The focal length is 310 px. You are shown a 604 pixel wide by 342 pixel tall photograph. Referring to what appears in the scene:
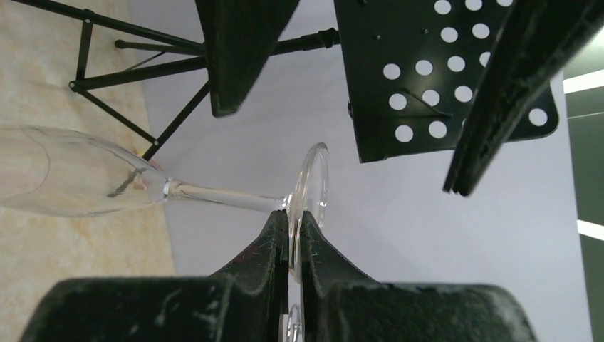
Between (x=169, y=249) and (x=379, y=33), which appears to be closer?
(x=379, y=33)

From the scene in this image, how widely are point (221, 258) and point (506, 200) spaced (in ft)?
2.187

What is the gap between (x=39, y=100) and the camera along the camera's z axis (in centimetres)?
44.8

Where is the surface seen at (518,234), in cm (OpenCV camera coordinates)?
(48.3, 13.6, 68.0)

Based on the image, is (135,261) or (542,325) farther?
(542,325)

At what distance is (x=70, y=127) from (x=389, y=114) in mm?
499

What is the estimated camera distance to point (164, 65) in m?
0.470

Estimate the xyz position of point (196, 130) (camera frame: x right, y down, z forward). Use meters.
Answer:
(-0.248, -0.102, 0.724)

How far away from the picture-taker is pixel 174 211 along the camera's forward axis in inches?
29.11

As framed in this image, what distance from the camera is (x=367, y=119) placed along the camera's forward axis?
0.372 m

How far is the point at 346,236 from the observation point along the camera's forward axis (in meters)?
0.702

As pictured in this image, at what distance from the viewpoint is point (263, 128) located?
715 millimetres

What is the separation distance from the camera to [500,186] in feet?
2.217

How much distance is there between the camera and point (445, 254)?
0.689 m

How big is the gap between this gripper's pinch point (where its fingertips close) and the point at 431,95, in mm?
312

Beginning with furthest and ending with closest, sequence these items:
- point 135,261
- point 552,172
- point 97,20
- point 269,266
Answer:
point 552,172, point 135,261, point 97,20, point 269,266

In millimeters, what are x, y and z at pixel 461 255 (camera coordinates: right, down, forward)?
(359, 185, 688)

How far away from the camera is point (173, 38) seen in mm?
425

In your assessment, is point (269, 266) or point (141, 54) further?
point (141, 54)

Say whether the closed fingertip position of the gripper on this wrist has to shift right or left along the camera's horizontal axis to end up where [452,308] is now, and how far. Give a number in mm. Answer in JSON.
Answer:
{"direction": "right", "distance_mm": 19}

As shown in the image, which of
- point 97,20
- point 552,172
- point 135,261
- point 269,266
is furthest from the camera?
point 552,172

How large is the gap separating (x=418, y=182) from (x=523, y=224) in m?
0.252

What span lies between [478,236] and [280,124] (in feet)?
1.684

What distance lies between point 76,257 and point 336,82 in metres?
0.590

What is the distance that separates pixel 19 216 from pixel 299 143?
49.6 cm

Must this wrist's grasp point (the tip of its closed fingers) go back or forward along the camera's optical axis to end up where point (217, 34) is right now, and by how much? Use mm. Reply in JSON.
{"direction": "back", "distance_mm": 48}

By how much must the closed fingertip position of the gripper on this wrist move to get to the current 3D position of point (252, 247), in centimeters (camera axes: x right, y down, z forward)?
(-1.1, 0.3, -5.4)
